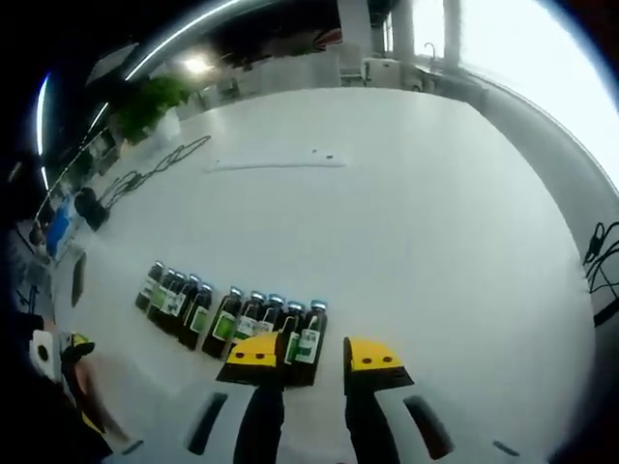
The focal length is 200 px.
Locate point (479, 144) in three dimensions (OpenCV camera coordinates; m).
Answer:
(0.345, -0.204, 0.312)

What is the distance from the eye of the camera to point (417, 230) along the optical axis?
0.200m

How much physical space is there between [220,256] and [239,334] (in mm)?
103

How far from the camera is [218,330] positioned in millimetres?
144

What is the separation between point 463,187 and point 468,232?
88mm

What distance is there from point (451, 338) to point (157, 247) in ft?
1.234

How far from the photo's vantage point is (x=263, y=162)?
1.053ft

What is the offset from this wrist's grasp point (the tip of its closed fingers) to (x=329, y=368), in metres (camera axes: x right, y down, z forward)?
(-0.005, 0.044, 0.005)

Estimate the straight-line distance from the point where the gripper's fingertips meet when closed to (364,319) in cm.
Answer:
3.7

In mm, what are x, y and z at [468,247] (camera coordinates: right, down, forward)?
(157, 11, 177)

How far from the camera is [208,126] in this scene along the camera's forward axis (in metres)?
0.571

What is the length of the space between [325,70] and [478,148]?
34.58 inches

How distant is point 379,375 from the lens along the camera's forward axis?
0.222ft

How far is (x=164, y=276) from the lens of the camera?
0.599 feet

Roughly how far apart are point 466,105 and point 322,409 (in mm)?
938

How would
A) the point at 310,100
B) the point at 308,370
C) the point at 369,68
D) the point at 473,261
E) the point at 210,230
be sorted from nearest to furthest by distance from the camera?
the point at 308,370 → the point at 473,261 → the point at 210,230 → the point at 310,100 → the point at 369,68

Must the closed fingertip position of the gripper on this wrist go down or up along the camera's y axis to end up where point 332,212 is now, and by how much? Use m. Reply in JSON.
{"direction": "up", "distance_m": 0.084}

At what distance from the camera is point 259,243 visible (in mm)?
215

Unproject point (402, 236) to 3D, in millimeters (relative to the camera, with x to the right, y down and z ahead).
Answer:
(84, -2, 198)

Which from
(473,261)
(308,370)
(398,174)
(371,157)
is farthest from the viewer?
(371,157)

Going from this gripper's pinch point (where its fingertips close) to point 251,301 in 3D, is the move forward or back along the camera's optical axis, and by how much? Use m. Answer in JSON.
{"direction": "forward", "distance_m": 0.032}

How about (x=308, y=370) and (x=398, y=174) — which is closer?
(x=308, y=370)

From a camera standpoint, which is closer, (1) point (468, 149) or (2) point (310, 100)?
(1) point (468, 149)

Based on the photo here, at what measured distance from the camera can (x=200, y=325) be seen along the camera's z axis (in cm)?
15.5

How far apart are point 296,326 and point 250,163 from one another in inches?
11.38

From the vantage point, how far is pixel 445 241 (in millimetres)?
187

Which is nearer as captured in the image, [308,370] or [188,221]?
[308,370]
